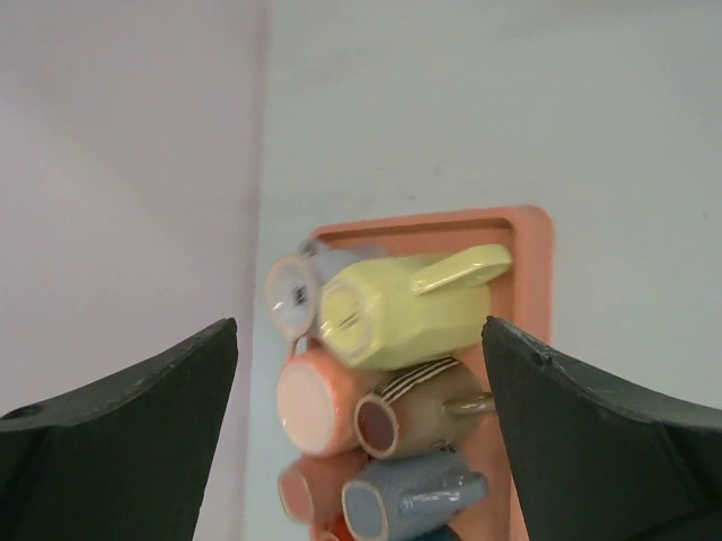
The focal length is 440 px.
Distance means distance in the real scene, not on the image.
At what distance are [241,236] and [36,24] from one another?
11.02 inches

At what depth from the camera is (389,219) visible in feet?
1.251

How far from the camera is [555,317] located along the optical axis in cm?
31.1

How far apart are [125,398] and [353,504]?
0.883 feet

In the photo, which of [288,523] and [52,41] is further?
[288,523]

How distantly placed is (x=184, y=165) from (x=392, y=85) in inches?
9.97

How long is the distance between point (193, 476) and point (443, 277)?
0.196 metres

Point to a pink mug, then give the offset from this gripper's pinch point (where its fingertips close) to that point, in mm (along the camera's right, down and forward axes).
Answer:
(316,400), offset (-35, 79, 186)

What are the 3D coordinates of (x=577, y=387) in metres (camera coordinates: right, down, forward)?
(0.042, 0.022, 0.086)

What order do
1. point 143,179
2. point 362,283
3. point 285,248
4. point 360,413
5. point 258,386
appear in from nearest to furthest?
1. point 362,283
2. point 360,413
3. point 143,179
4. point 285,248
5. point 258,386

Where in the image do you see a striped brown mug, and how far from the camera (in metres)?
[423,413], 0.293 metres

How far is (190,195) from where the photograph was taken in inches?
20.01

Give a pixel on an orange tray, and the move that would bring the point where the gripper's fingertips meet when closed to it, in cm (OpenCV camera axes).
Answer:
[530, 242], offset (11.3, -3.9, 14.4)

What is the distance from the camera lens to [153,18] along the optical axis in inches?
18.10

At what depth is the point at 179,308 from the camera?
515 millimetres

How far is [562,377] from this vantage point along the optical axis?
0.302 feet

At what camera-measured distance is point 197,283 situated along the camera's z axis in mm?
527

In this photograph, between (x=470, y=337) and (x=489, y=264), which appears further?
(x=470, y=337)

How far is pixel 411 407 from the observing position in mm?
290

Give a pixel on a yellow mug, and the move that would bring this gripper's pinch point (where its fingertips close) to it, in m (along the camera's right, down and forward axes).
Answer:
(402, 311), offset (0.025, 0.005, 0.122)

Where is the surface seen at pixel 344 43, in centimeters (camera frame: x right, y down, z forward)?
(-2.1, -23.9, 45.3)

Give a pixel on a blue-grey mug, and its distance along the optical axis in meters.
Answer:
(412, 496), 0.298 meters
